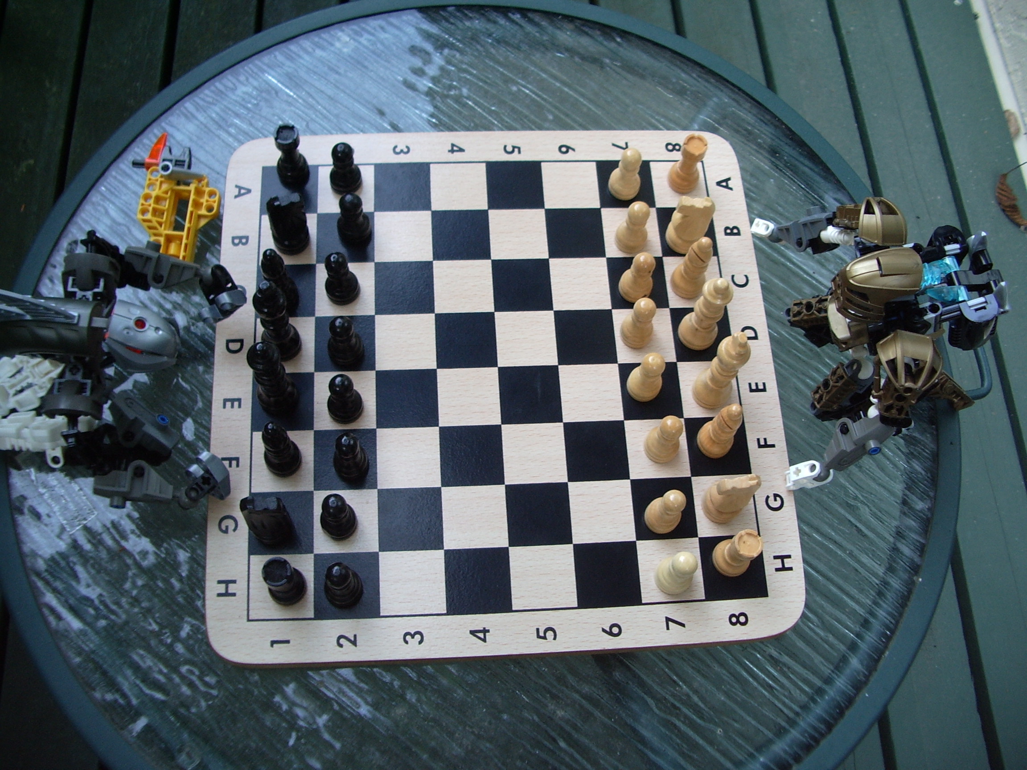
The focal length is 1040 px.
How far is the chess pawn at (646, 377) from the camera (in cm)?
50.3
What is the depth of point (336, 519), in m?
0.458
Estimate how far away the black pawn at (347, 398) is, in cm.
48.7
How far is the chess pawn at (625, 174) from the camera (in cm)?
54.6
